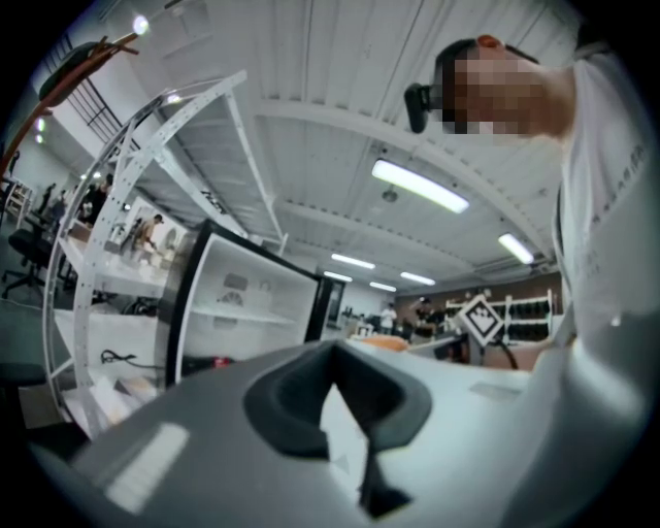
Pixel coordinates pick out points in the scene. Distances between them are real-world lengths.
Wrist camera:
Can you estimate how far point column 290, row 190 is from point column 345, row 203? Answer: The Euclidean distance from point column 345, row 203 to point column 290, row 190 measures 101.3cm.
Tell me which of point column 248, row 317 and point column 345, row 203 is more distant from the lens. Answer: Measured from the camera, the farther of point column 248, row 317 and point column 345, row 203 is point column 345, row 203.
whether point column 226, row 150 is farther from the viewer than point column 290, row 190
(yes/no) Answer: No
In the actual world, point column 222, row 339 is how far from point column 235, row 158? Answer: The distance from point column 222, row 339 to point column 235, row 158 is 99.8cm.
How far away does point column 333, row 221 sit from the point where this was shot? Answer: Looking through the camera, point column 333, row 221 is about 300.1cm away.
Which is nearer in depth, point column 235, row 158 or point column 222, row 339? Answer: Out of point column 235, row 158 and point column 222, row 339, closest to the camera is point column 222, row 339.
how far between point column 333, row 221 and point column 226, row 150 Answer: Measured point to point, point column 333, row 221 and point column 226, row 150 are 240.0cm apart.
